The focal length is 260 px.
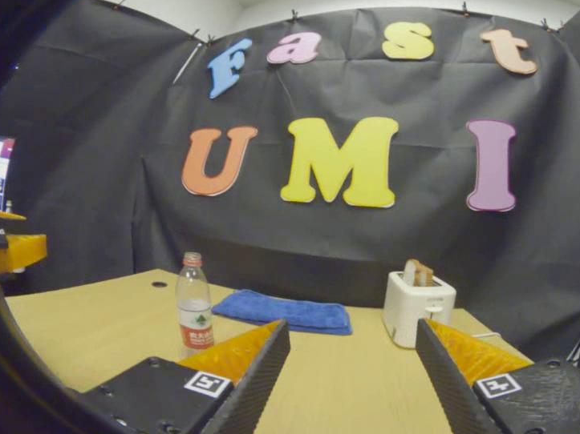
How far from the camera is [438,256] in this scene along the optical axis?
25.12 inches

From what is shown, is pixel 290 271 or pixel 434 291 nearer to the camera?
pixel 434 291

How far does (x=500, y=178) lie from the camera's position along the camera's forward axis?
53.0cm

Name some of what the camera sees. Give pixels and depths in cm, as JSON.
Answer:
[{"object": "white toaster", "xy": [417, 303], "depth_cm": 45.0}, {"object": "folded blue towel", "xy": [282, 311], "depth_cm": 70.3}]

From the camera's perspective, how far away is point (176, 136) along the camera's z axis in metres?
1.048

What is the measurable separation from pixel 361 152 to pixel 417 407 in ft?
2.410

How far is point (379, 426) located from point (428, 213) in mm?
596

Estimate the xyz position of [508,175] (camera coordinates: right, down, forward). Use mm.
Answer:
(566, -137, 519)

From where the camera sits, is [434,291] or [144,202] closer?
[434,291]

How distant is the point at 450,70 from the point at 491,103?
198 millimetres

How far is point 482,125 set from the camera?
557mm

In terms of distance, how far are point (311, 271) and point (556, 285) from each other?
0.764 meters

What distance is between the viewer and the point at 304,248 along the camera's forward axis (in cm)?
81.0

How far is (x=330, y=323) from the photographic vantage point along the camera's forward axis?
621 mm

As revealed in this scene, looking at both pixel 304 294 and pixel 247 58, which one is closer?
pixel 304 294

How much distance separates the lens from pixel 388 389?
1.096ft

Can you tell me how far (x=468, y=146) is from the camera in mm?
586

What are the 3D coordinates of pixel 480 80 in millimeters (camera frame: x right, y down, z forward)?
(549, -503, 560)
